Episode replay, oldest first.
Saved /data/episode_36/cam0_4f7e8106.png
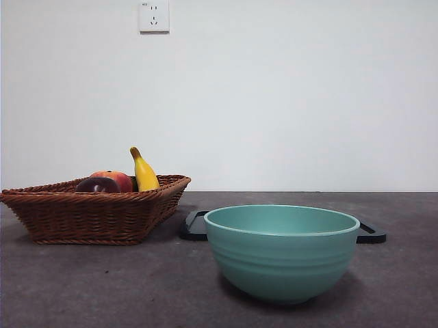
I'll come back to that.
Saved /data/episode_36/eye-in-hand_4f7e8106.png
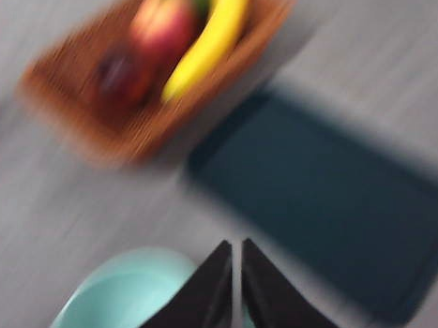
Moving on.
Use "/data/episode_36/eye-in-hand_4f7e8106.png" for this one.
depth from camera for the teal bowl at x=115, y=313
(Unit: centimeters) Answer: 36.8 centimetres.
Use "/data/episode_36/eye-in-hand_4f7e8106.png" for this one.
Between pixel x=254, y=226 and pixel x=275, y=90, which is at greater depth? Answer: I'd go with pixel x=275, y=90.
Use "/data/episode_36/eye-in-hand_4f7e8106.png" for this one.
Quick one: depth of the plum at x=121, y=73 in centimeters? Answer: 47.3 centimetres, roughly.
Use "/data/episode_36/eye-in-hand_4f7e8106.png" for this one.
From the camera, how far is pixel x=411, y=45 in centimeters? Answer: Estimated at 54.5 centimetres.
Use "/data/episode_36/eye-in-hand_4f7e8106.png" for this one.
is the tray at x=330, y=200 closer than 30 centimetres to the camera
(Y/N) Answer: N.
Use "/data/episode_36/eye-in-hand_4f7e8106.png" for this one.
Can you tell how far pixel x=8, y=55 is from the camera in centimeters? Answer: It's roughly 61.9 centimetres from the lens.
